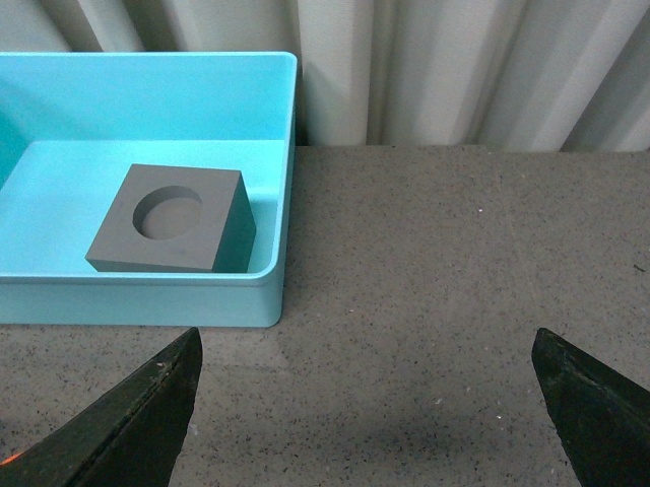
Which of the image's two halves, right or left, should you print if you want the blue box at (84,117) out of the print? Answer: right
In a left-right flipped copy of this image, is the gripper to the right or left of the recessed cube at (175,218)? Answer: left
